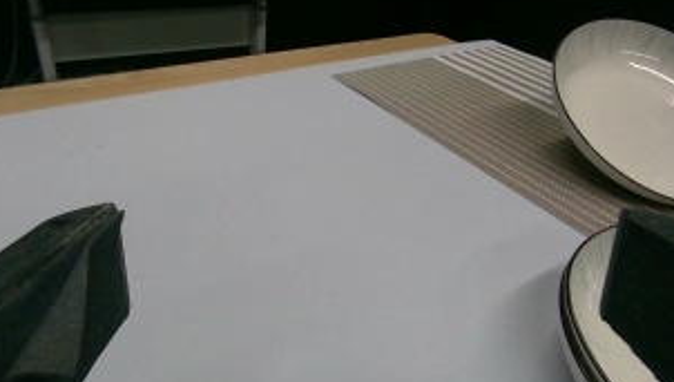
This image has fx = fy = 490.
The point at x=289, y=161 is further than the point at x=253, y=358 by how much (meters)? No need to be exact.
0.14 m more distance.
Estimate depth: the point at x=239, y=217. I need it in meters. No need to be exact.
Estimated at 0.29 m.
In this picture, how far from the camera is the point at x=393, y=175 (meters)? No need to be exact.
I'd say 0.36 m.
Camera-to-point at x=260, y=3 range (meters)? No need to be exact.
Maybe 1.77 m.
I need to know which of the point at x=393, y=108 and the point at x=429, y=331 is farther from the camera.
The point at x=393, y=108, by depth.
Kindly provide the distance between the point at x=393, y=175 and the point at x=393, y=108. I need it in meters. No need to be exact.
Around 0.11 m, point to point.
